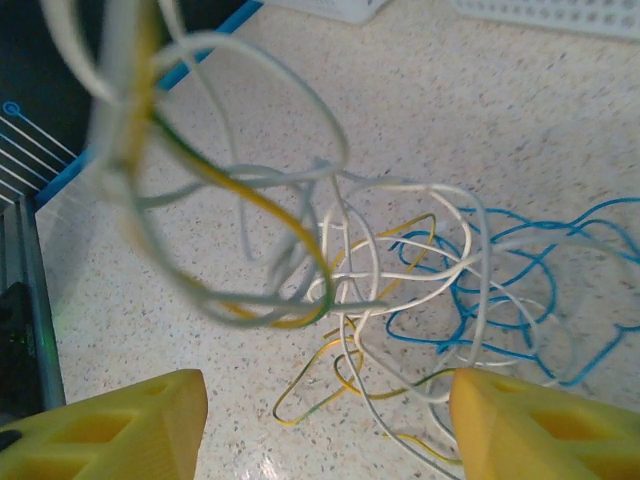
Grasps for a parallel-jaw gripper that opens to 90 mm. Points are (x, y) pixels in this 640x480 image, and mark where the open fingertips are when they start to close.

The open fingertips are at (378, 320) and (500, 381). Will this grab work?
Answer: No

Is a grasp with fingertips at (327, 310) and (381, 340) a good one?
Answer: Yes

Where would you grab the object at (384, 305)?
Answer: [[321, 315], [383, 343]]

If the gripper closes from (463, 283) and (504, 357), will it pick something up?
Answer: No

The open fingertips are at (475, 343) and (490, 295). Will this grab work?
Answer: No

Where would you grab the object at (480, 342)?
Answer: [[456, 313], [512, 324]]

